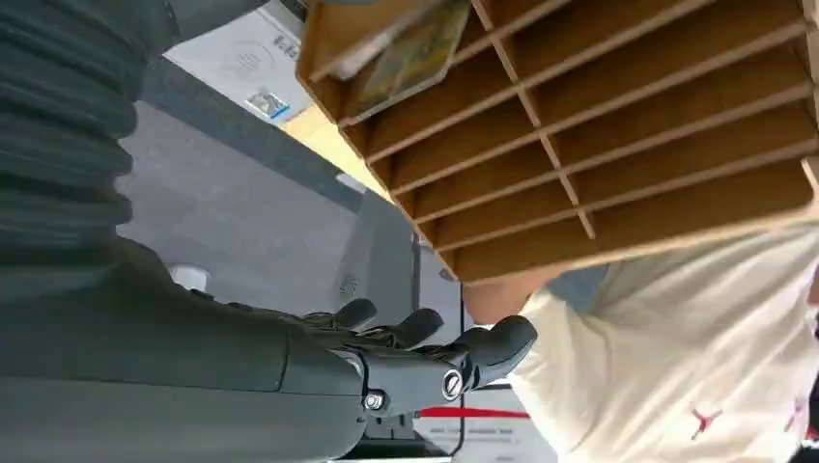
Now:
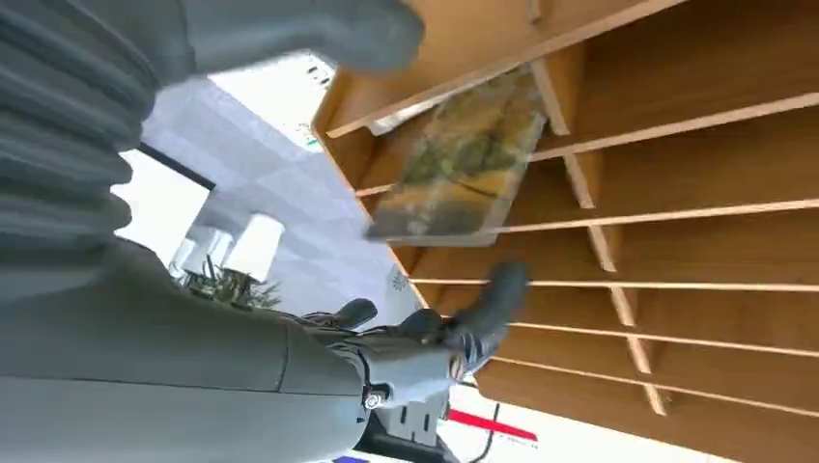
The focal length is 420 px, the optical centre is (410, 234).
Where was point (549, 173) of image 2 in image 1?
[481, 71]
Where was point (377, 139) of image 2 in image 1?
[343, 86]
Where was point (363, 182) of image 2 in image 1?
[341, 118]
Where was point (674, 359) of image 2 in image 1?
[595, 183]
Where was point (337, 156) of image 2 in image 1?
[319, 98]
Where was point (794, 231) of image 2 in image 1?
[634, 63]
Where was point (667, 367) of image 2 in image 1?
[591, 191]
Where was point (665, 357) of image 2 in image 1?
[588, 184]
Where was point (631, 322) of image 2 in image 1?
[557, 162]
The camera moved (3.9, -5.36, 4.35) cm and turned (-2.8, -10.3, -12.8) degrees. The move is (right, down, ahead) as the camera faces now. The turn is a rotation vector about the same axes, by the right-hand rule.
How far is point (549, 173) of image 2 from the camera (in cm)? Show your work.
In image 1: (481, 71)
Lens distortion: small
Corrected for the turn = (481, 71) rotated by (2.8, 10.3, 12.8) degrees = (604, 67)
Shift in y = 67 - 173 = -106 px
Pixels from centre = 67 - 234 = -167 px
Depth = (focal length * move down - pixels from centre * move ahead) / shift = (420 * (-5.36) - (-167) * 4.35) / (-106) = (-2251.2 - (-726.45)) / (-106) = -1524.75 / (-106) = 14.4 cm
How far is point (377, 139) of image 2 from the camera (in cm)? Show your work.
In image 1: (343, 86)
Lens distortion: small
Corrected for the turn = (343, 86) rotated by (2.8, 10.3, 12.8) degrees = (455, 61)
Shift in x = 455 - 377 = 78 px
Pixels from centre = 455 - 410 = 45 px
Depth = (focal length * move right - pixels from centre * move ahead) / shift = (420 * 3.9 - 45 * 4.35) / 78 = (1638 - 195.75) / 78 = 1442.25 / 78 = 18.5 cm
